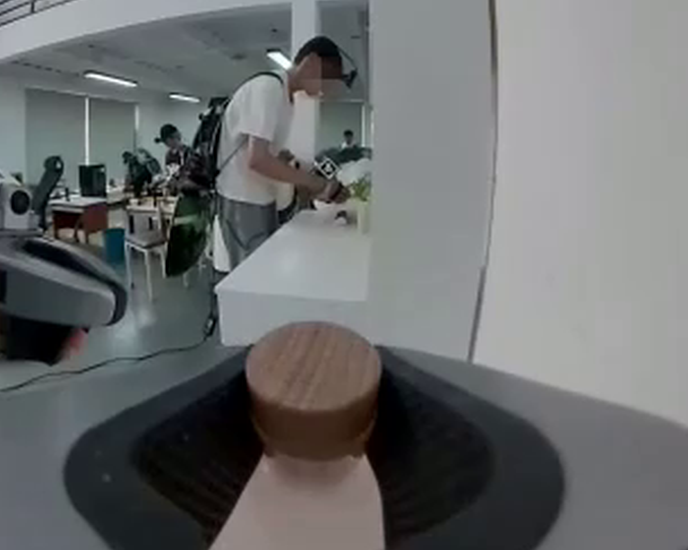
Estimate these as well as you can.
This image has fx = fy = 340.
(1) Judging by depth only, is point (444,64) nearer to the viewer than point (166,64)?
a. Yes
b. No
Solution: a.
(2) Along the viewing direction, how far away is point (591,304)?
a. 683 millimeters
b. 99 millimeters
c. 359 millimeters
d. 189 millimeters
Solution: c.
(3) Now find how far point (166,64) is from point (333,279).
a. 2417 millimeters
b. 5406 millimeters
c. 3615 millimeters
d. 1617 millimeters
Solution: b.
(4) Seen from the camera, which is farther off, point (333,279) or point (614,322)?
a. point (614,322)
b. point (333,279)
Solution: b.
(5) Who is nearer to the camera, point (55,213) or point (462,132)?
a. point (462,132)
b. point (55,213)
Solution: a.
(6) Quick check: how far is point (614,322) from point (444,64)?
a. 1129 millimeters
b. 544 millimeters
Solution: b.
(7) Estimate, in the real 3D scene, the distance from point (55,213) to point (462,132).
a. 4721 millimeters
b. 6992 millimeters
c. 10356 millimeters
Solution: a.
